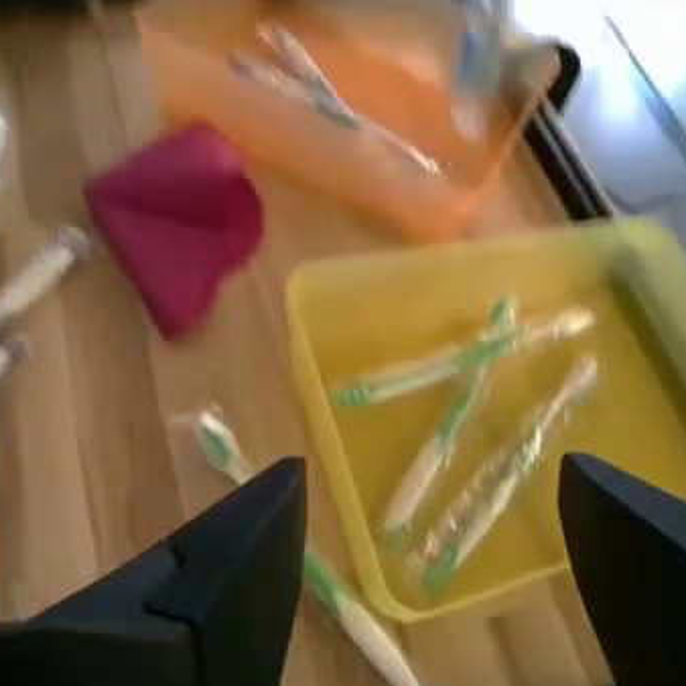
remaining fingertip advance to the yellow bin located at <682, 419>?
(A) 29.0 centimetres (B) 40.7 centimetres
A
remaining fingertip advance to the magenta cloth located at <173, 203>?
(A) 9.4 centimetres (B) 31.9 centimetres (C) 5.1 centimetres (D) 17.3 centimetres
B
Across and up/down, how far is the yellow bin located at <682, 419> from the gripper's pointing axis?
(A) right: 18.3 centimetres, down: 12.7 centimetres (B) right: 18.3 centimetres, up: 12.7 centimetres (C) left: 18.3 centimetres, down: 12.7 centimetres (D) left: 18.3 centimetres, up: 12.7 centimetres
A
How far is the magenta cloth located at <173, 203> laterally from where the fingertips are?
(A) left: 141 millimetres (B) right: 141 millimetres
A
